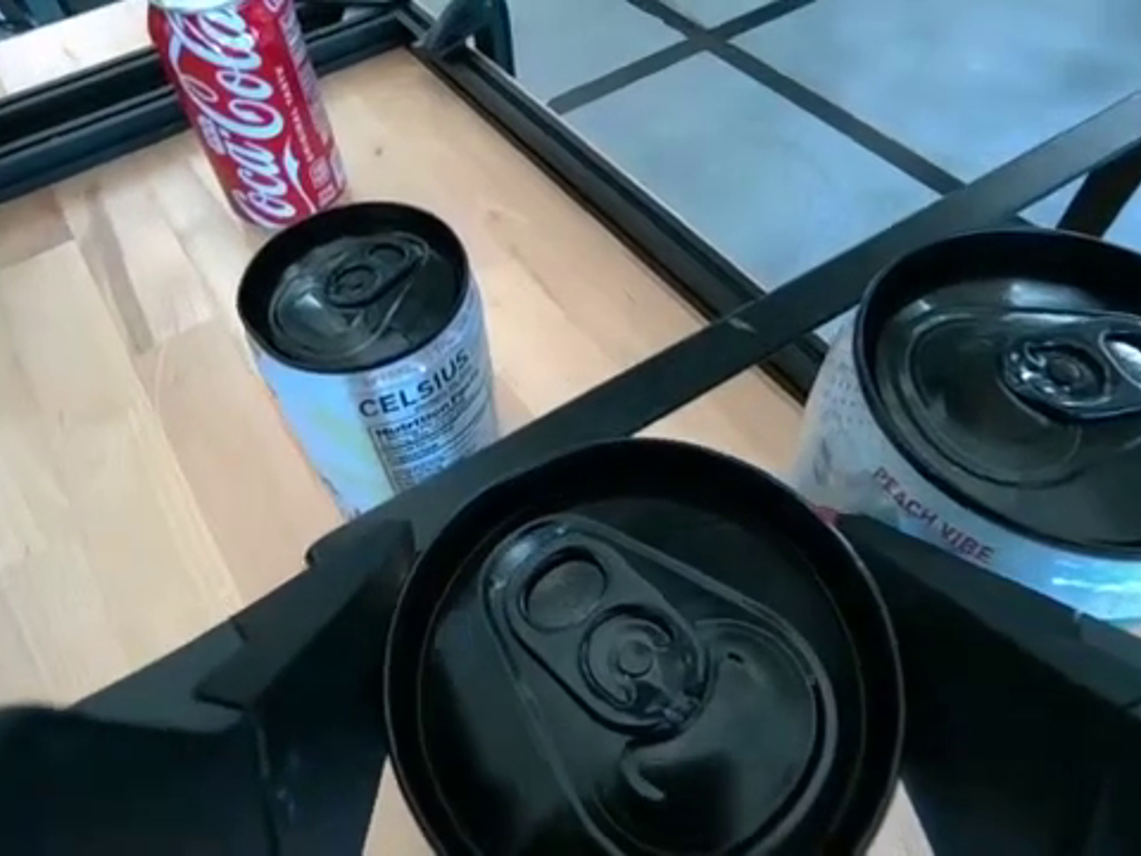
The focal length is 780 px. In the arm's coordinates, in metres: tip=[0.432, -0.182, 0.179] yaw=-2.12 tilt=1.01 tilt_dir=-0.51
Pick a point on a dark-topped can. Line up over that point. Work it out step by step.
Dark-topped can: at (635, 655)
Where the gripper would land: (625, 563)
Gap right in the picture ~ -0.001 m
Gap up in the picture ~ -0.020 m
Picture right, in the arm's axes = (cos(yaw), sin(yaw)) = (cos(-2.12), sin(-2.12)) = (-0.522, -0.853)
Picture up, in the arm's axes = (-sin(yaw), cos(yaw)) = (0.853, -0.522)
Move = gap right * picture right + gap up * picture up = -0.001 * (-0.522, -0.853) + (-0.020) * (0.853, -0.522) = (-0.017, 0.011) m
Target = tip + move = (0.432, -0.182) + (-0.017, 0.011) = (0.415, -0.171) m
Distance to move = sqrt((-0.017)**2 + 0.011**2) = 0.02025 m
Lined up to begin with (within 0.02 m)? 0.02025 >= 0.02, so no
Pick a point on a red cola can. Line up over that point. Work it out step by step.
Red cola can: at (248, 96)
Where the gripper would land: (625, 563)
Gap right in the picture ~ -0.158 m
Gap up in the picture ~ 0.288 m
Picture right, in the arm's axes = (cos(yaw), sin(yaw)) = (cos(-2.12), sin(-2.12)) = (-0.522, -0.853)
Picture up, in the arm's axes = (-sin(yaw), cos(yaw)) = (0.853, -0.522)
Move = gap right * picture right + gap up * picture up = -0.158 * (-0.522, -0.853) + 0.288 * (0.853, -0.522) = (0.328, -0.016) m
Target = tip + move = (0.432, -0.182) + (0.328, -0.016) = (0.760, -0.198) m
Distance to move = sqrt(0.328**2 + (-0.016)**2) = 0.328 m
Lined up to begin with (within 0.02 m)? 0.328 >= 0.02, so no
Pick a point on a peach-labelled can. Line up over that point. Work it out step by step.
Peach-labelled can: at (1037, 429)
Where the gripper would land: (625, 563)
Gap right in the picture ~ 0.052 m
Gap up in the picture ~ 0.009 m
Picture right, in the arm's axes = (cos(yaw), sin(yaw)) = (cos(-2.12), sin(-2.12)) = (-0.522, -0.853)
Picture up, in the arm's axes = (-sin(yaw), cos(yaw)) = (0.853, -0.522)
Move = gap right * picture right + gap up * picture up = 0.052 * (-0.522, -0.853) + 0.009 * (0.853, -0.522) = (-0.019, -0.049) m
Target = tip + move = (0.432, -0.182) + (-0.019, -0.049) = (0.413, -0.231) m
Distance to move = sqrt((-0.019)**2 + (-0.049)**2) = 0.053 m
Lined up to begin with (within 0.02 m)? 0.053 >= 0.02, so no
